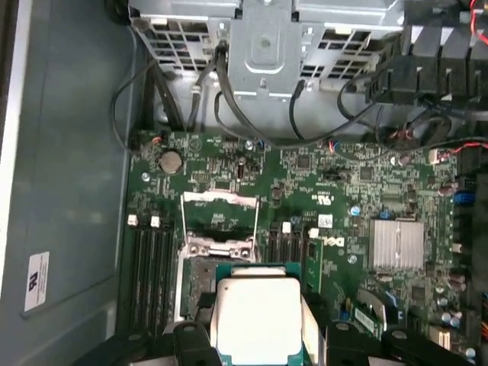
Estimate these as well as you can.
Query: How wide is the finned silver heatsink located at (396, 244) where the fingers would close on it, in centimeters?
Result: 4.7
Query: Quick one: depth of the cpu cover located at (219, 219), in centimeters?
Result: 27.9
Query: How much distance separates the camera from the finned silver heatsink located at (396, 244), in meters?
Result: 0.264
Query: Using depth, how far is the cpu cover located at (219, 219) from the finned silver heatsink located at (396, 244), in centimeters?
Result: 15.8
